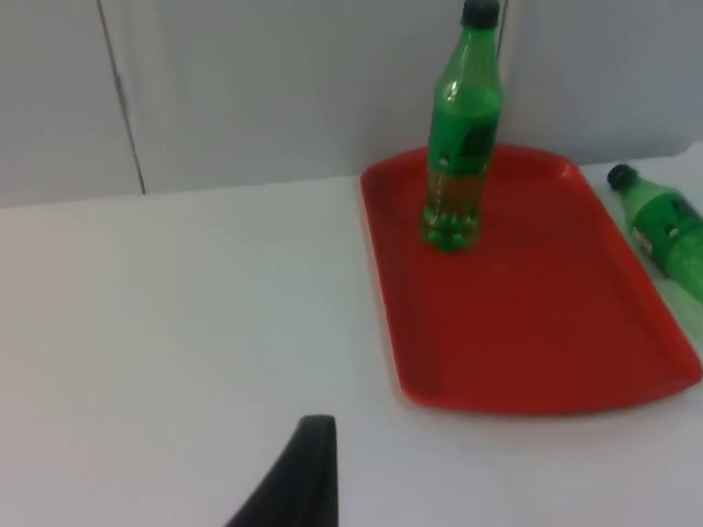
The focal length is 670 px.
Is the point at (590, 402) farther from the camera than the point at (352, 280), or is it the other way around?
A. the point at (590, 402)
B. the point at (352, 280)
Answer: B.
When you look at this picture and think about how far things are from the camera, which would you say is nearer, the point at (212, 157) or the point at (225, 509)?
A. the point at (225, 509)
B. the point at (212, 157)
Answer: A.
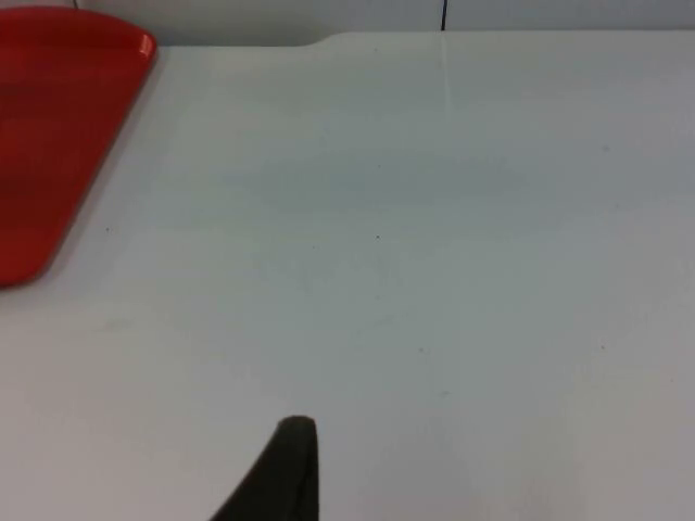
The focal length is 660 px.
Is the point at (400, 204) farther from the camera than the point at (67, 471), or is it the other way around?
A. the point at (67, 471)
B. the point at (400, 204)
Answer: B.
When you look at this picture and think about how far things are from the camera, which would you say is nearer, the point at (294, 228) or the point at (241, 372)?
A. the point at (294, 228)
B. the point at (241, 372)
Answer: B.
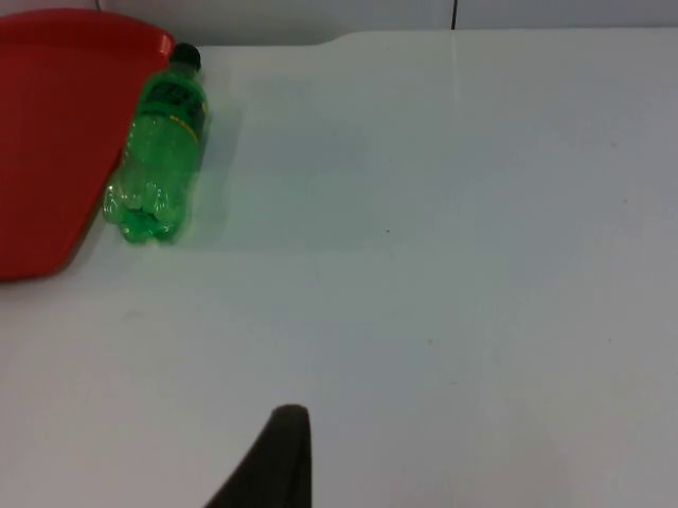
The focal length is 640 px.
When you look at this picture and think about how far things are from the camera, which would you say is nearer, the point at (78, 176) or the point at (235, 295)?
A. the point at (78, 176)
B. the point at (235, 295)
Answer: B.
